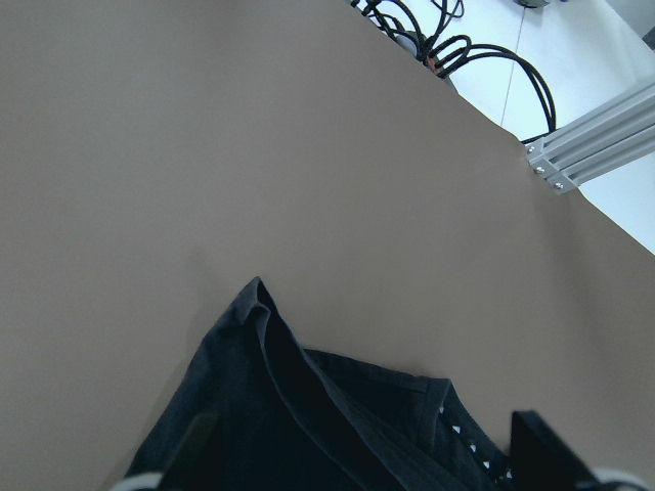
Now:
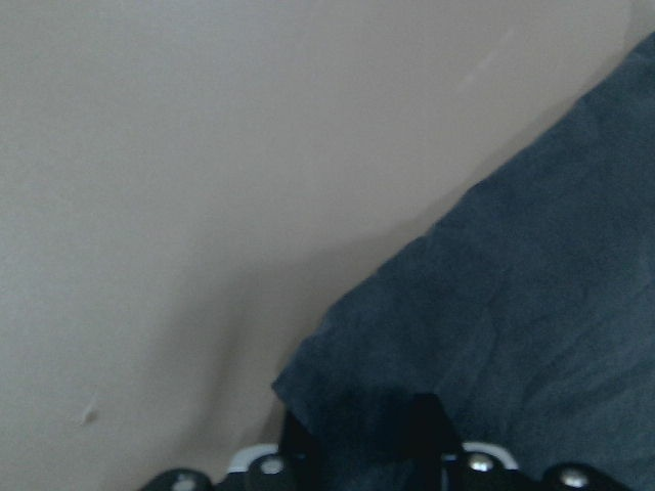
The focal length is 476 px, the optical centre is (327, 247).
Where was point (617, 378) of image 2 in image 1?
out of view
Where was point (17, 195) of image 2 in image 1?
out of view
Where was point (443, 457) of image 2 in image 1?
on the gripper
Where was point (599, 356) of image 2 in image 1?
out of view
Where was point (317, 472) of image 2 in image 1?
on the gripper
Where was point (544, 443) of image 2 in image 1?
out of view
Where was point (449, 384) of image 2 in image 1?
out of view
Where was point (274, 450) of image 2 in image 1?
on the gripper
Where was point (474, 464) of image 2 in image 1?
out of view
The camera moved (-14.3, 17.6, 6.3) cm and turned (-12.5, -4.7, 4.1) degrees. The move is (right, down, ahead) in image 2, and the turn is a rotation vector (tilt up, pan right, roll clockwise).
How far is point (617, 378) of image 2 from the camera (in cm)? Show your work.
In image 1: out of view, so can't triangulate
Estimated depth ≈ 20.1 cm
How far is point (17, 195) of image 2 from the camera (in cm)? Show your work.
In image 1: out of view, so can't triangulate
Estimated depth ≈ 12.4 cm
